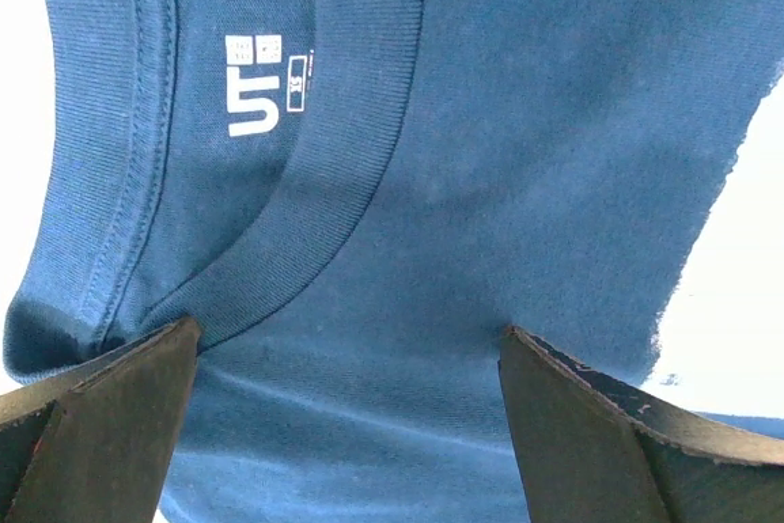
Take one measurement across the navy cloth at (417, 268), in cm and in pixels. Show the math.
Physical span ≈ 16.8 cm
Edges: (29, 268), (680, 268)
Span in pixels = 680 - 29 = 651 px
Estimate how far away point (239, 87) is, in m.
0.113
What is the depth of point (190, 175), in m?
0.120
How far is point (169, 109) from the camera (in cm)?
11.1
